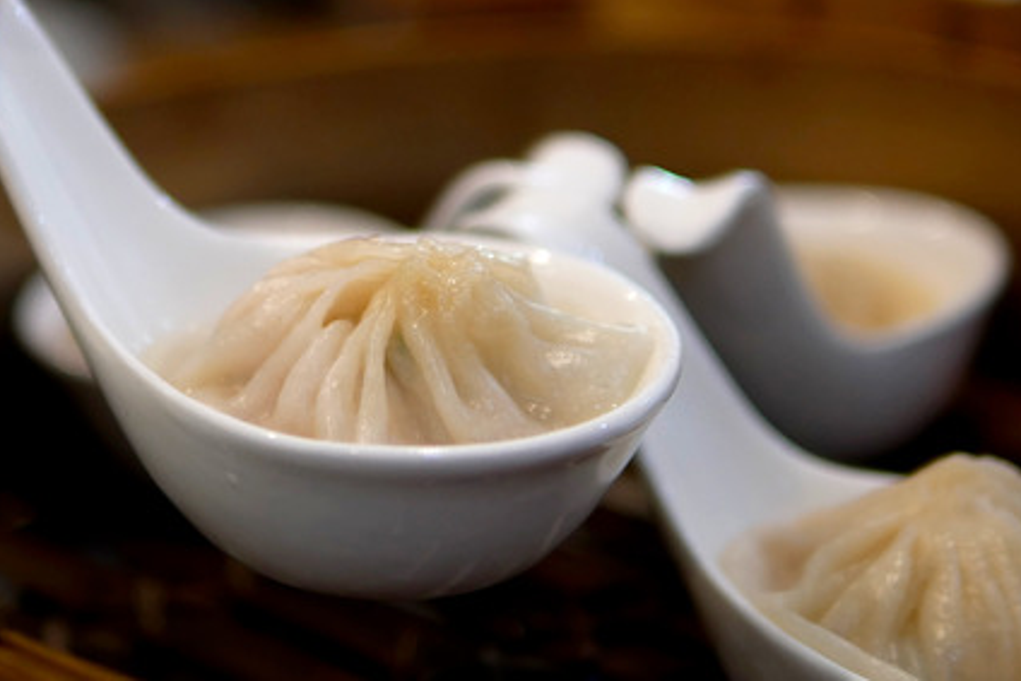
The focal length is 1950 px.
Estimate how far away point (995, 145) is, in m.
0.302
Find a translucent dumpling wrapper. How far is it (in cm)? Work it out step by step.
Location: (405, 347)
Edge pixels: (155, 352), (651, 352)
Span in the image = 651 - 155 = 496 px
True span ~ 5.3 cm
Distance = focal length * true span / span in the image = 1950 * 5.3 / 496 = 20.8 cm
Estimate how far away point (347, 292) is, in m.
0.217
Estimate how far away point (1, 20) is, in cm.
22.7
